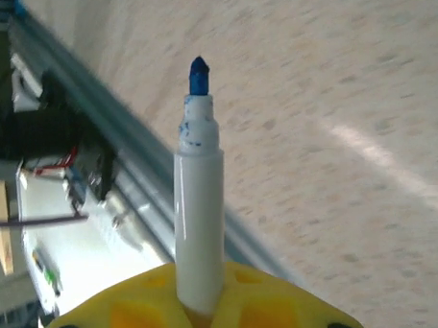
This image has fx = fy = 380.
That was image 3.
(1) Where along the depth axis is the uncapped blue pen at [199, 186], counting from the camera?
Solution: It's about 67 mm away.
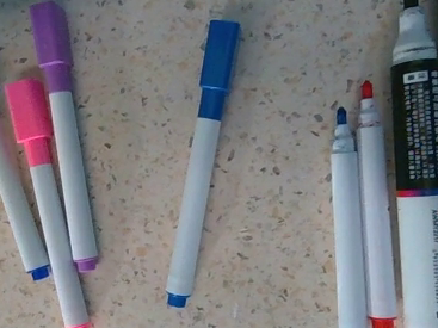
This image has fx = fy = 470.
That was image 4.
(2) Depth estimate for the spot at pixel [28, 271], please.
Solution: 182 mm.
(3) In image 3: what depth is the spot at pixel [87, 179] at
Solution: Roughly 400 mm from the viewpoint.
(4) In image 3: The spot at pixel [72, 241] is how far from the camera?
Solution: About 539 mm from the camera.
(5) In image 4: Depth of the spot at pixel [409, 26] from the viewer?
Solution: The spot at pixel [409, 26] sits about 166 mm away.
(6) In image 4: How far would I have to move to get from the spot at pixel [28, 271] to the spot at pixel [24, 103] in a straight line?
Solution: Straight line: 69 mm.
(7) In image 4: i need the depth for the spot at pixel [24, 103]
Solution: That's 182 mm.
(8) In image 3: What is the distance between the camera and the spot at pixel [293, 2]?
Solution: Around 167 mm.
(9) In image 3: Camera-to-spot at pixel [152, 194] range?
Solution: Maybe 311 mm.
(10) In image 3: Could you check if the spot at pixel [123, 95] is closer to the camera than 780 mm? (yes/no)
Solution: Yes
